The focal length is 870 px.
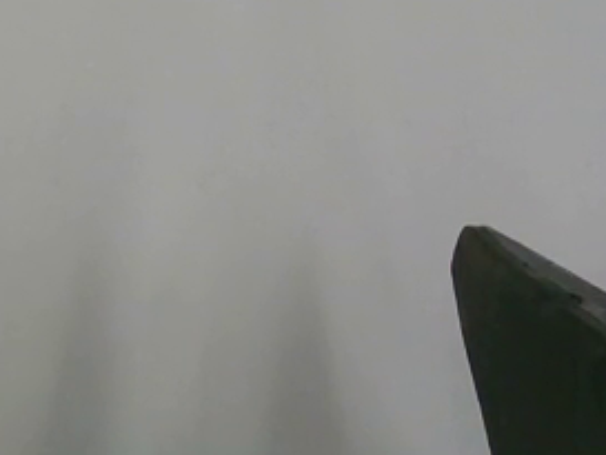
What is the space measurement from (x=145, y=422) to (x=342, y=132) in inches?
4.02

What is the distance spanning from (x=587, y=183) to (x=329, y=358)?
97 mm

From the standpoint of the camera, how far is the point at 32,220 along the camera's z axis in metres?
0.236

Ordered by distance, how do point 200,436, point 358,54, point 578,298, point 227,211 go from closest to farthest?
1. point 578,298
2. point 200,436
3. point 227,211
4. point 358,54

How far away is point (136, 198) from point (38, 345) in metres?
0.049

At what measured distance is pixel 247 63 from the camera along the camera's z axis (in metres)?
0.268

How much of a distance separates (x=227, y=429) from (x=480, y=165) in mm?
108

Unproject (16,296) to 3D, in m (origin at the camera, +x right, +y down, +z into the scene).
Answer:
(-0.076, 0.018, 0.226)

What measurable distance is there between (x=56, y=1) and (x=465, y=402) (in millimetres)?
171

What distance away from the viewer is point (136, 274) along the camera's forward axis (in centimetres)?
23.4

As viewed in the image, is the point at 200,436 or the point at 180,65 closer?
the point at 200,436

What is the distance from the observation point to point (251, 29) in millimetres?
274

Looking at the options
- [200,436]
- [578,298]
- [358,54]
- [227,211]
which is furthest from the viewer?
[358,54]

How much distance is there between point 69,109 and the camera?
253 mm

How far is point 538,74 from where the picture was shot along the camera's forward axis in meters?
0.282

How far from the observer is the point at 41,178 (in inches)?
9.52

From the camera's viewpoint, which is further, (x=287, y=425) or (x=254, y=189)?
(x=254, y=189)

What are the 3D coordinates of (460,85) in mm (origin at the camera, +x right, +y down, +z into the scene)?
(49, -45, 275)

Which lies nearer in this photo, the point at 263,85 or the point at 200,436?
the point at 200,436

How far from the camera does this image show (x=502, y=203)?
0.260m

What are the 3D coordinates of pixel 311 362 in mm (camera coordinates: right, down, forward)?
(2, 34, 231)

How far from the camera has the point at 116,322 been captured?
8.96 inches

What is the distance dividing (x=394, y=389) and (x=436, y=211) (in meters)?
0.054
